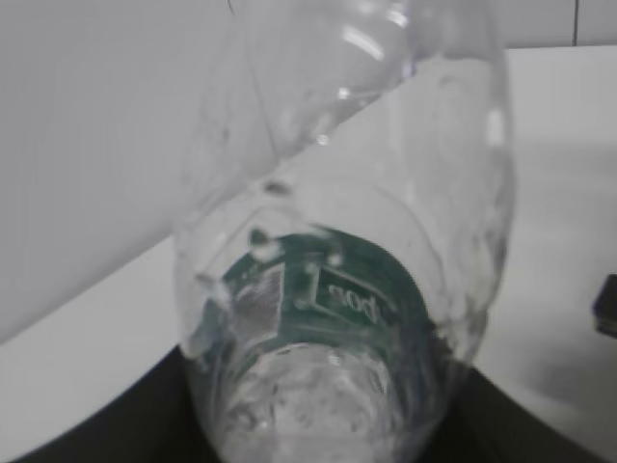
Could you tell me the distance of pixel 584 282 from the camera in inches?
11.25

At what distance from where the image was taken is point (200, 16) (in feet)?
1.564

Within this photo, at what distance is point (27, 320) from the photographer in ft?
1.321

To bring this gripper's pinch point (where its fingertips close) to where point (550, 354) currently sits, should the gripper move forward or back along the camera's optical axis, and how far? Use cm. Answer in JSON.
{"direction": "forward", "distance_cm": 12.6}

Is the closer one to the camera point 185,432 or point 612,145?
point 185,432

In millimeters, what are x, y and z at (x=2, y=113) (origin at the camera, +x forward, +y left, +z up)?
(355, 227, 76)

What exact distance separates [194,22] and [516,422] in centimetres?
47.7

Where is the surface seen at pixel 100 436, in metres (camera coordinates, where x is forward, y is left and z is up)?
(0.070, 0.030, -0.032)

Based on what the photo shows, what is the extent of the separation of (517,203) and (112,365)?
0.319 m

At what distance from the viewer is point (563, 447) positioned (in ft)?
0.231

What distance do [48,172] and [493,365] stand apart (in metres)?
0.357

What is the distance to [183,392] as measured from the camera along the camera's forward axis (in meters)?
0.085

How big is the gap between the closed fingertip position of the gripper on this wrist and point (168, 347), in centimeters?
23.3

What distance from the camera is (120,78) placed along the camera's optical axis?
1.385ft

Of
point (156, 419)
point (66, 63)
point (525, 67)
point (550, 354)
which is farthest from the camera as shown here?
point (525, 67)

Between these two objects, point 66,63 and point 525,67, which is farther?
point 525,67

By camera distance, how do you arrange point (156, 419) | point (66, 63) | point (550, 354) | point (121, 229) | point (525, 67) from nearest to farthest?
point (156, 419)
point (550, 354)
point (66, 63)
point (121, 229)
point (525, 67)

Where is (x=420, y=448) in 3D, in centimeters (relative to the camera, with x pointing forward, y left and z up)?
(10.2, -2.4, -4.9)

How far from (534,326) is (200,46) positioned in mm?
396

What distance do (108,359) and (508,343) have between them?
0.257 metres

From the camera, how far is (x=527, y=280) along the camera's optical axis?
299 mm

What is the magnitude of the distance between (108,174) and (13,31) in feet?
0.434

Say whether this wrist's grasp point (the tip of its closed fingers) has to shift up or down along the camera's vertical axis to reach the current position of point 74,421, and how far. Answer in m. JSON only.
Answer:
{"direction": "down", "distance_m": 0.091}

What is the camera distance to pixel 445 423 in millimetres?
87

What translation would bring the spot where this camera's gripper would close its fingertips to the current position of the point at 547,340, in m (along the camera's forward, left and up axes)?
(0.134, -0.125, -0.034)

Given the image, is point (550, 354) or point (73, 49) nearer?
point (550, 354)

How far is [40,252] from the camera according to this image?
39.8cm
